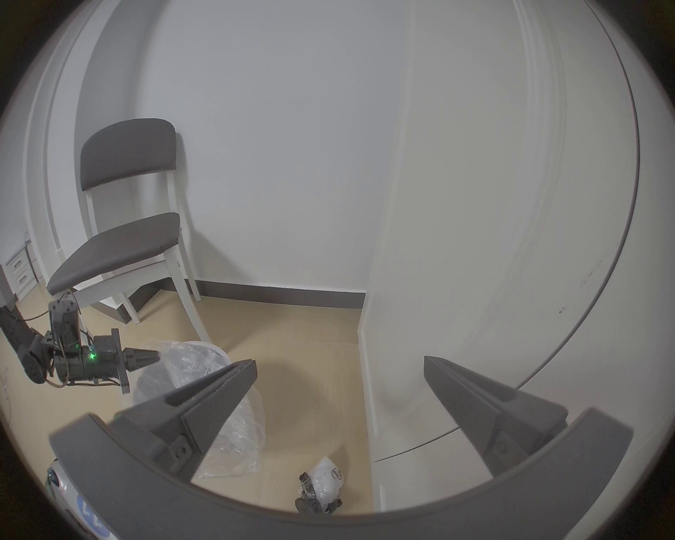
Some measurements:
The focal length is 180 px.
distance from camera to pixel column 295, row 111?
Maybe 43.5 centimeters.

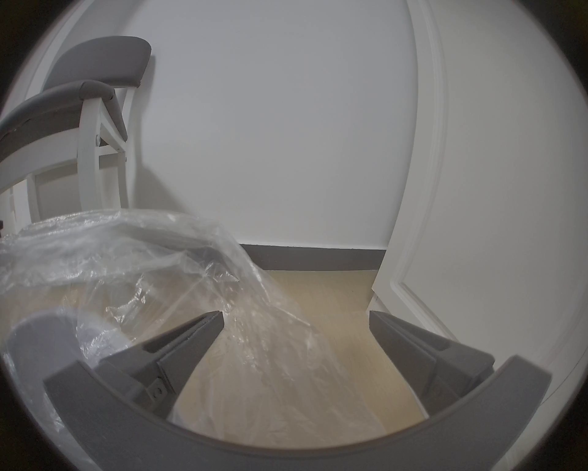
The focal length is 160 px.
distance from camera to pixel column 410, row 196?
Maybe 25.2 centimeters.

